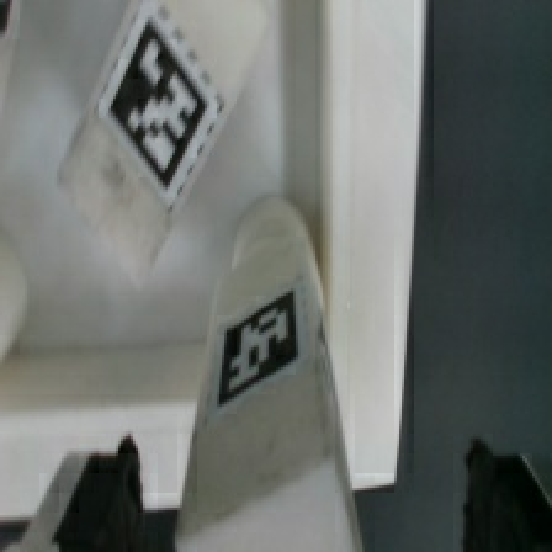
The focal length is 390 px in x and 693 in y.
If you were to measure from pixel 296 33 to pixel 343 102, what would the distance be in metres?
0.030

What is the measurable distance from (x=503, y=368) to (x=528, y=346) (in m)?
0.012

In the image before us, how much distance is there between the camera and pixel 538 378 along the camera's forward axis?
183mm

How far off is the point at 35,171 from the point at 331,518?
135mm

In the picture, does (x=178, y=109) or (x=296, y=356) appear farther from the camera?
(x=178, y=109)

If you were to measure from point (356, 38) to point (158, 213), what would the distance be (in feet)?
0.221

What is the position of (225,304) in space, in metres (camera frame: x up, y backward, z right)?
(-0.006, -0.119, -0.017)

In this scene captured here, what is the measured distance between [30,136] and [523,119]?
0.618 feet

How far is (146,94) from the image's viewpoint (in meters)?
0.114

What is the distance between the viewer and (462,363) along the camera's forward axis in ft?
0.585

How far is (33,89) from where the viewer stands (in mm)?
140

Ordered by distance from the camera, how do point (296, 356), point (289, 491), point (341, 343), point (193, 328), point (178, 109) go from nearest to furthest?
point (289, 491) → point (296, 356) → point (178, 109) → point (341, 343) → point (193, 328)

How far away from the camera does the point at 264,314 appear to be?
0.107m

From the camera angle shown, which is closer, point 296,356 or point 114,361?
point 296,356

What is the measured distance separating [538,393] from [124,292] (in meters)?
0.190

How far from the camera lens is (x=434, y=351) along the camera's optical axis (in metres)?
0.176

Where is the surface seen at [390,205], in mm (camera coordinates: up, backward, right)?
(12, -129, 37)

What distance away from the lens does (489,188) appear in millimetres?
160

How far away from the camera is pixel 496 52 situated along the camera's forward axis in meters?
0.148

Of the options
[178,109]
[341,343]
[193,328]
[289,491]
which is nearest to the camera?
[289,491]

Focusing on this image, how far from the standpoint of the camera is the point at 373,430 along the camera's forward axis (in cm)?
14.9

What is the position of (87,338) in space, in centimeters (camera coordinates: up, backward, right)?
(-1.6, -16.3, -8.0)

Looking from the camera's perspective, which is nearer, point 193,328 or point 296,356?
point 296,356
